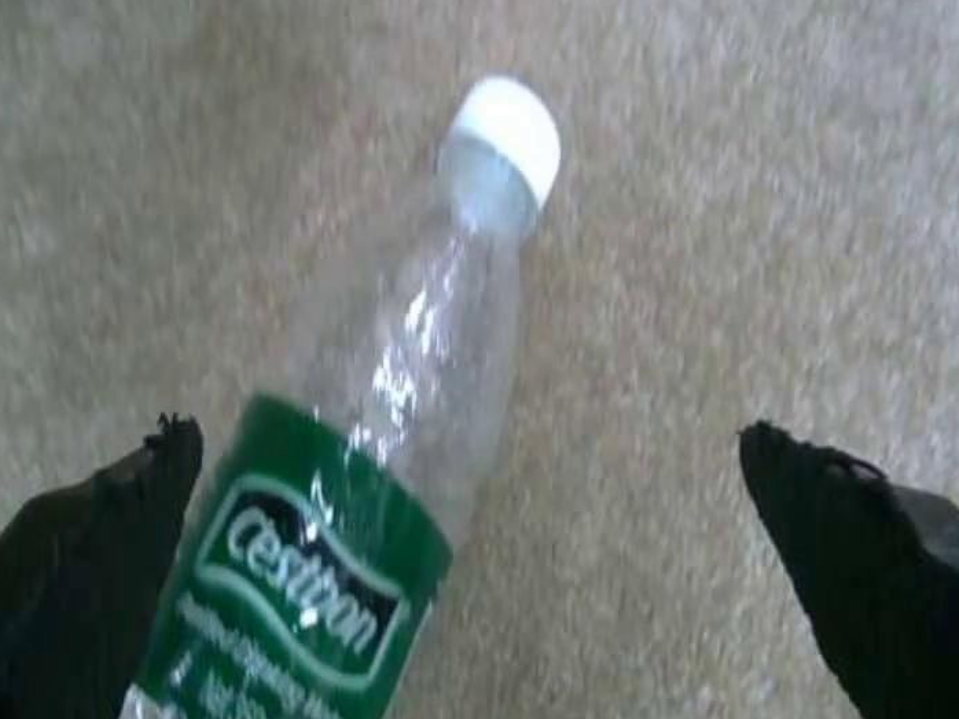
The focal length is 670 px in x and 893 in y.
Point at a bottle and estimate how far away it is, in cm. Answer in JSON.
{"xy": [326, 532], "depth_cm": 14.4}
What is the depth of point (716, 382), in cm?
22.4
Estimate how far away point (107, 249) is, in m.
0.210
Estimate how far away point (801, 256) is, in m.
0.234
